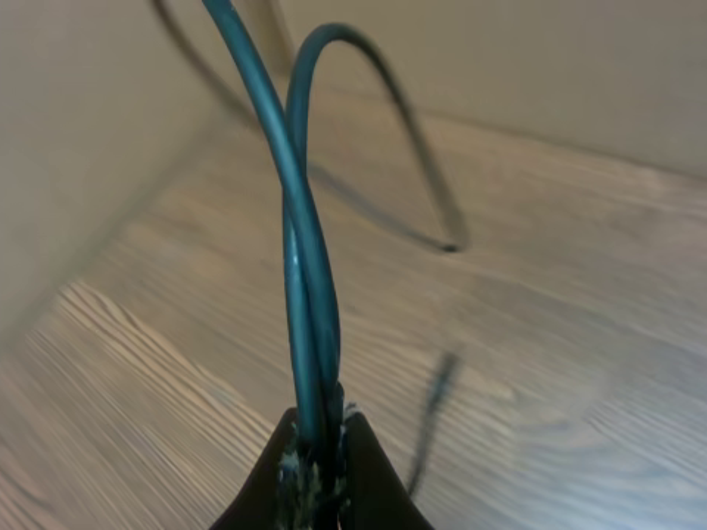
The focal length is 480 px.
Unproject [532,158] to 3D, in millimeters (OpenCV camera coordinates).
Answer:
(183, -109, 497)

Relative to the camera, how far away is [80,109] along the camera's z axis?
19.94 inches

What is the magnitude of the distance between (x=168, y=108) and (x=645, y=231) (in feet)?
1.778

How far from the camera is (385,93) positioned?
1.938ft

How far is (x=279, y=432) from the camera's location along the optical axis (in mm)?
81

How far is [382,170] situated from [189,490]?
36.7cm

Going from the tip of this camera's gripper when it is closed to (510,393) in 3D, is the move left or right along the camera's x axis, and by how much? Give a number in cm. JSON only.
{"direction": "right", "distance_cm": 12.4}

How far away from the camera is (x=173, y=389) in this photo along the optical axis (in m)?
0.433

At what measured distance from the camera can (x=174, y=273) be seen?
1.691ft

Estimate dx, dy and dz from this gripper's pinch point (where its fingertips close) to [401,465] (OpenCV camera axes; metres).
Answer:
(0.040, 0.115, 0.260)

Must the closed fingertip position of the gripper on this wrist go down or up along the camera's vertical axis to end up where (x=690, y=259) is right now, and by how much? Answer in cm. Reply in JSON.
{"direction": "up", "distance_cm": 3.8}

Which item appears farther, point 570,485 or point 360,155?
point 360,155

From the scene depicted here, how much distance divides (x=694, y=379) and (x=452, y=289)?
0.606 ft

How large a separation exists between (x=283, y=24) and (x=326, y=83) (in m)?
0.089

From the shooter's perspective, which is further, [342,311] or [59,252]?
[59,252]

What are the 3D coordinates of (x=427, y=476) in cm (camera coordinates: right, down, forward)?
(5.3, 15.3, 34.7)

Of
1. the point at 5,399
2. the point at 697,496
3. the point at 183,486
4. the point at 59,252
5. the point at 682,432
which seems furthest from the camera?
the point at 59,252

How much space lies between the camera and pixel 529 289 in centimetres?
41.4

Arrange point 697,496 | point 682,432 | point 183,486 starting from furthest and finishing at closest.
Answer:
1. point 183,486
2. point 682,432
3. point 697,496

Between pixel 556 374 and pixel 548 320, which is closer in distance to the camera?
pixel 556 374

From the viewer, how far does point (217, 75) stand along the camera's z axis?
0.625 meters

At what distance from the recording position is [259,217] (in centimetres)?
53.6

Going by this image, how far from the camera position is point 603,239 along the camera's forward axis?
426mm

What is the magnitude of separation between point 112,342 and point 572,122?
507 mm

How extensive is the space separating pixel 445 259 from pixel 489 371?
115 millimetres

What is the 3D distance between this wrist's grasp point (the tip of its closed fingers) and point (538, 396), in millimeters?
309

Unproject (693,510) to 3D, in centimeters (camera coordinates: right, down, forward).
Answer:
(21.1, 15.3, 30.4)
